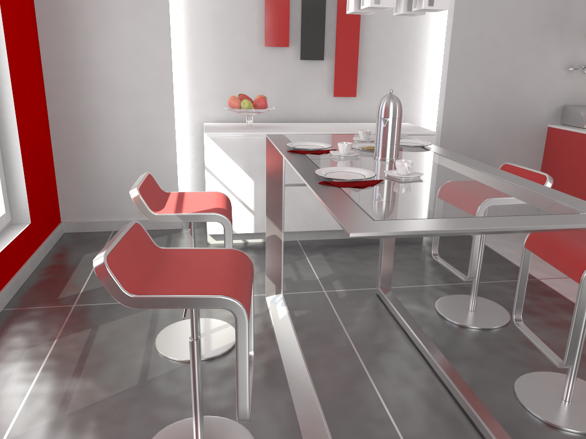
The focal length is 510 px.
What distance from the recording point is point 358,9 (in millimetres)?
1970

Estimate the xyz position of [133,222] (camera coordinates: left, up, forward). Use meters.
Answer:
(0.54, -0.01, 1.73)

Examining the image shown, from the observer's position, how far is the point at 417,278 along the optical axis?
3.43 meters

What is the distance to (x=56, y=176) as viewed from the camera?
4.06 metres

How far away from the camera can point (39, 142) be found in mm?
3699

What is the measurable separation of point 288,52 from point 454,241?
2098 millimetres

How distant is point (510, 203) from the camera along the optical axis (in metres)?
1.49

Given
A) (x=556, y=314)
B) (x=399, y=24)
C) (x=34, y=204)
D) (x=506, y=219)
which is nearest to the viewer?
(x=506, y=219)

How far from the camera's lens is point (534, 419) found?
208 cm

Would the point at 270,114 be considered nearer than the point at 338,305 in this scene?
No

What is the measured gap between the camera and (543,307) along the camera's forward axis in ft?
10.0

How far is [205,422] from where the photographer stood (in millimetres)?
2012

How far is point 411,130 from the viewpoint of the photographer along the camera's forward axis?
4063 mm

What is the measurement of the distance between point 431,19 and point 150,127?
2.56 m

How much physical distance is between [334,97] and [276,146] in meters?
2.21

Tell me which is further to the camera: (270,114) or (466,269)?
(270,114)

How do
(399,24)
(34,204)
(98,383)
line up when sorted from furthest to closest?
(399,24) → (34,204) → (98,383)

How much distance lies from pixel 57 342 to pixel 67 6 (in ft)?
8.24

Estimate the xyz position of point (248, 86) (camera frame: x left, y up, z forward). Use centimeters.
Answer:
(38, 113, 430)

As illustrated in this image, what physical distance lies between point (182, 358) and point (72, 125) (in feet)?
7.84

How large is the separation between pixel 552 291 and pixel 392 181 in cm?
211

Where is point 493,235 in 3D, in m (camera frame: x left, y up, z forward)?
(-1.71, -0.13, 4.34)
